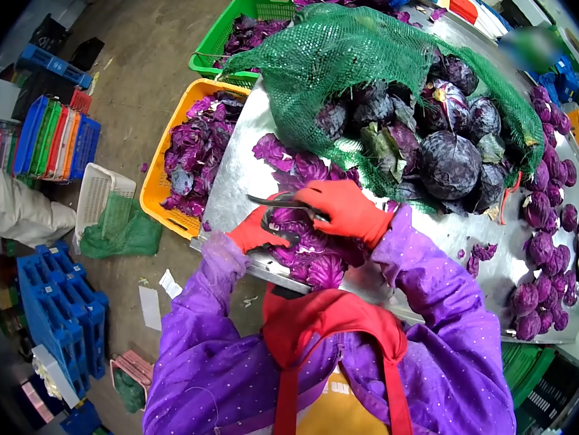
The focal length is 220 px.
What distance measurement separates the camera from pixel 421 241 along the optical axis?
28.4 centimetres

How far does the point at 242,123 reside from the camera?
501 mm

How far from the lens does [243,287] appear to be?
1.270 m

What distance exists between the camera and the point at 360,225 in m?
0.301

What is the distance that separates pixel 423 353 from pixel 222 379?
240 mm

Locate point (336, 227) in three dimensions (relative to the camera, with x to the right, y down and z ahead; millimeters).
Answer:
(65, 13, 304)

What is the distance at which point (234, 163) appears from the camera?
512 mm

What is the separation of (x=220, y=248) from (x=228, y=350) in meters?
0.174

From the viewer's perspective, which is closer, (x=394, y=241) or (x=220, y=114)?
(x=394, y=241)

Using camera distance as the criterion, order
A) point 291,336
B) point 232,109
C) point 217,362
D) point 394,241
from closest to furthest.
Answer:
point 217,362
point 291,336
point 394,241
point 232,109

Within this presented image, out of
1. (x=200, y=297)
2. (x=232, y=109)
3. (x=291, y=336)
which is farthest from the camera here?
(x=232, y=109)

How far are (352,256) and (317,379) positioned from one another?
0.887 feet

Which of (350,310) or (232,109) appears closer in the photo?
(350,310)

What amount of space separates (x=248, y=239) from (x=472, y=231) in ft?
1.903

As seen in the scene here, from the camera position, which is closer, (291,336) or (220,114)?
(291,336)

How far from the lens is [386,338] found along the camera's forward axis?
0.861ft

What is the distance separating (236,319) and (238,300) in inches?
5.73

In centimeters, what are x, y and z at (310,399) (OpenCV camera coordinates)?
(2.0, 17.7, 16.3)

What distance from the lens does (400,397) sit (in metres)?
0.151

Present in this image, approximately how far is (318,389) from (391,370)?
0.295 ft

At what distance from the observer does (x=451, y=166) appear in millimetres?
334

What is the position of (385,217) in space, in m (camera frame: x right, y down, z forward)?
(0.144, 0.000, 0.315)

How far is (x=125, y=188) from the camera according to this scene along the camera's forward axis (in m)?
1.143
